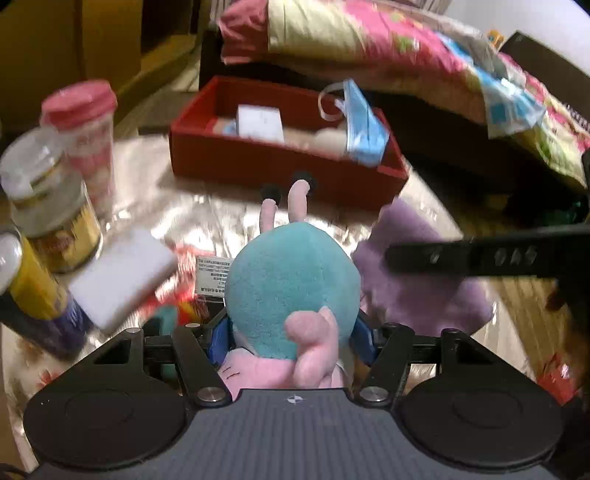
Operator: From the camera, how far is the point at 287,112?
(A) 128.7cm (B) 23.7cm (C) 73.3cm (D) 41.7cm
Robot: (D) 41.7cm
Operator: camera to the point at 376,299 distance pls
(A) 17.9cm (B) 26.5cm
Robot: (A) 17.9cm
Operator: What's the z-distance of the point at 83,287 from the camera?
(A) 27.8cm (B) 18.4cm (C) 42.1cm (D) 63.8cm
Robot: (B) 18.4cm
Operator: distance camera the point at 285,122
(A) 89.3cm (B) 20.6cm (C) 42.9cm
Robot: (C) 42.9cm
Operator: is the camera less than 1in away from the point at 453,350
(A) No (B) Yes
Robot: (A) No
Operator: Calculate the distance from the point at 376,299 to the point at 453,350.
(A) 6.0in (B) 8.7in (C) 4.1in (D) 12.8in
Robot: (C) 4.1in
